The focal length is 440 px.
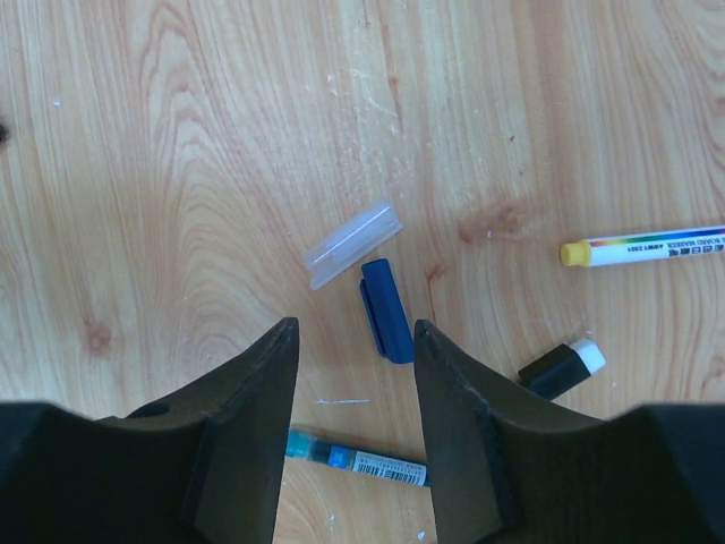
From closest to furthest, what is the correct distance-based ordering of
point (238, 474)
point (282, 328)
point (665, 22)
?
point (238, 474) < point (282, 328) < point (665, 22)

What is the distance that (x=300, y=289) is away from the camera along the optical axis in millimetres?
179

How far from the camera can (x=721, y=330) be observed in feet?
0.60

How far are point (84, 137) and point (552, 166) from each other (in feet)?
0.61

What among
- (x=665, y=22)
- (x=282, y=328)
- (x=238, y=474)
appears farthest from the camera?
(x=665, y=22)

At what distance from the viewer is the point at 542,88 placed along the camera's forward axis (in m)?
0.17

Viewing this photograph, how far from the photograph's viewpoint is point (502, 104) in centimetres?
17.0

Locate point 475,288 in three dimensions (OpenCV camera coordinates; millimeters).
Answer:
(47, 8, 179)

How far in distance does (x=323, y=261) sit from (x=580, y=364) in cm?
10.8

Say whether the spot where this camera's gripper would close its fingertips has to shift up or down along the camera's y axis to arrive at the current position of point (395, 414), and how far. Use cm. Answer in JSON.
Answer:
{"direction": "down", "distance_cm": 4.2}

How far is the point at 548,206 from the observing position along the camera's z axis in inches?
6.90

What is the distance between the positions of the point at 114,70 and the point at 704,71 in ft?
0.75

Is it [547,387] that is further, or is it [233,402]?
[547,387]

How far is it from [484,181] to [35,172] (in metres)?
0.18

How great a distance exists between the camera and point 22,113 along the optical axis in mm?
171

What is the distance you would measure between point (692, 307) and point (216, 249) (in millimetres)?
197

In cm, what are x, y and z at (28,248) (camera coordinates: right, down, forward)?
(-13.4, -0.8, 17.7)

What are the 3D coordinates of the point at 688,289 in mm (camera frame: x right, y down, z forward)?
(135, 8, 179)

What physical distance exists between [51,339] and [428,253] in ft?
0.53

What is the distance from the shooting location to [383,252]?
6.99 inches

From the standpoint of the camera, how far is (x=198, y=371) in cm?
18.3

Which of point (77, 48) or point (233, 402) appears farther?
point (77, 48)

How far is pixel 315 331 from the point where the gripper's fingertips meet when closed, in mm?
35

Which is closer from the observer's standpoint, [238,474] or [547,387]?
[238,474]

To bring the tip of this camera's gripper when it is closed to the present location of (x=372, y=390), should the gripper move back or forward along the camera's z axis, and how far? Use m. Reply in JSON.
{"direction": "forward", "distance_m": 0.035}

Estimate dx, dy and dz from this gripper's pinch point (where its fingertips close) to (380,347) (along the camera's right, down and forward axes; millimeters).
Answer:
(15, 12, 29)

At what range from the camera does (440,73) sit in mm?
169
